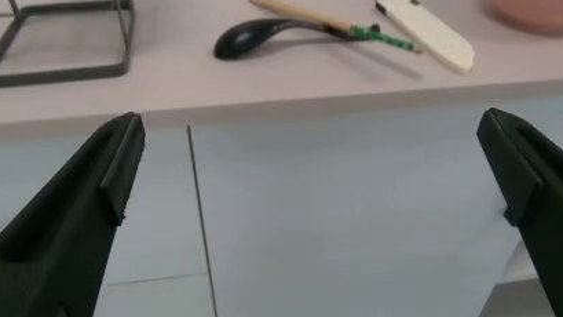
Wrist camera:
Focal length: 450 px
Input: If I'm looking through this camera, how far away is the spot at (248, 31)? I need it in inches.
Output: 16.0 in
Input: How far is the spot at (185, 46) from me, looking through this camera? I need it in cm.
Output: 43.4 cm
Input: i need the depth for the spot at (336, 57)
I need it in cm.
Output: 41.8 cm
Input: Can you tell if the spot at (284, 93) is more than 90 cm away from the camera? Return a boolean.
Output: false
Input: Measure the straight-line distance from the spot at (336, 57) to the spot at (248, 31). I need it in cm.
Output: 8.4 cm
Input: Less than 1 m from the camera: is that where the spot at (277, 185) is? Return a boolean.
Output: true
